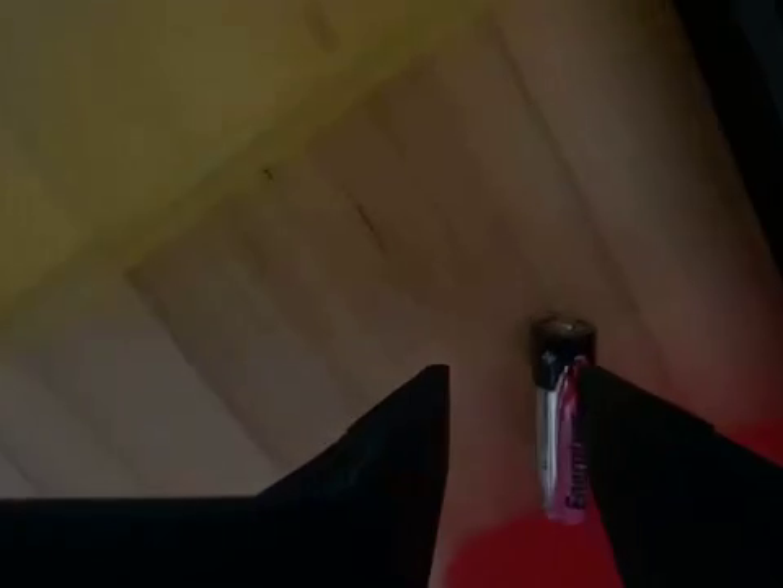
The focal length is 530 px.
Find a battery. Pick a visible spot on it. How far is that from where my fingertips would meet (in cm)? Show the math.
Where the fingertips would meet: at (512, 386), depth ≈ 10.9 cm
Battery: at (563, 335), depth ≈ 11.9 cm
Forward = object depth - fingertip depth = 11.9 - 10.9 = 1.0 cm
Right of the fingertips ≈ 1.2 cm
Down from the fingertips ≈ -1.0 cm
Straight-line distance = √(forward² + right² + down²) = √(1.0² + 1.2² + (-1.0)²) = 1.9 cm
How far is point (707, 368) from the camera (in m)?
0.132
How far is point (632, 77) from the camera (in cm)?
11.2
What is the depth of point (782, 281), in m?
0.126
